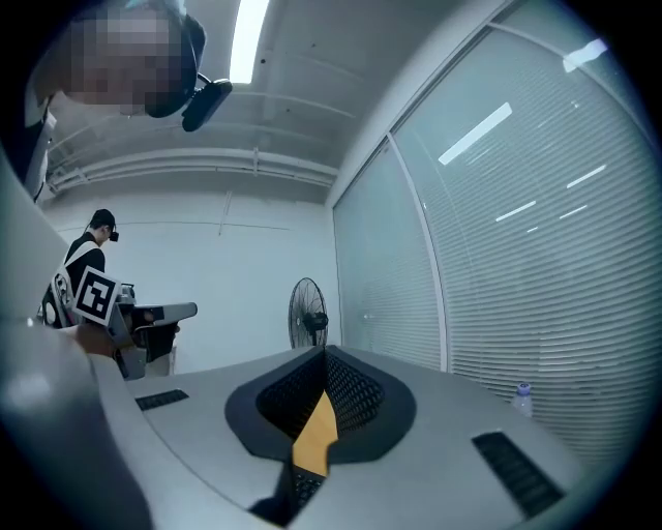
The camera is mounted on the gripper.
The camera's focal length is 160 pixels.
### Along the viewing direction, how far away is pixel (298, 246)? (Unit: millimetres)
1778

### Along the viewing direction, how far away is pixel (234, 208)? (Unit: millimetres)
1608

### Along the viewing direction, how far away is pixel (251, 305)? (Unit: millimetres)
1408

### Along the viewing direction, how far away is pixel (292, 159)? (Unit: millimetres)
1521

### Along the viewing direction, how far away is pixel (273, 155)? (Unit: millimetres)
1423

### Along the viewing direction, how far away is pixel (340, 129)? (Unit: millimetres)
1677

